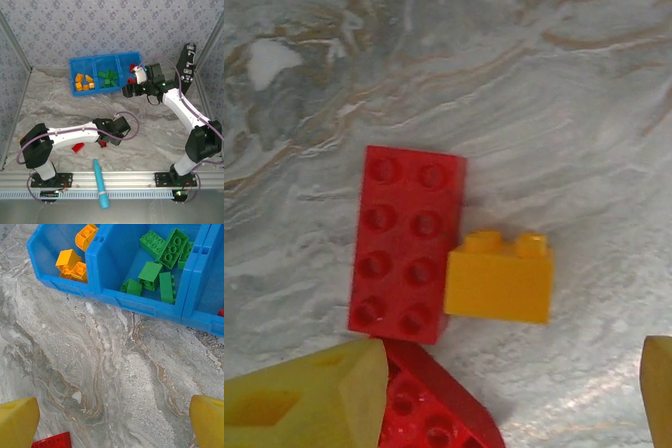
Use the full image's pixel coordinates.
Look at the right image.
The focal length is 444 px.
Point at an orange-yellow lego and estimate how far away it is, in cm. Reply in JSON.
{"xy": [500, 276], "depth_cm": 13.2}
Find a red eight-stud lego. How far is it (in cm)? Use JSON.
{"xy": [407, 242], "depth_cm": 14.6}
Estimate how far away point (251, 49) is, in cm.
17.0
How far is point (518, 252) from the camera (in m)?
0.136
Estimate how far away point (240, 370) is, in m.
0.175
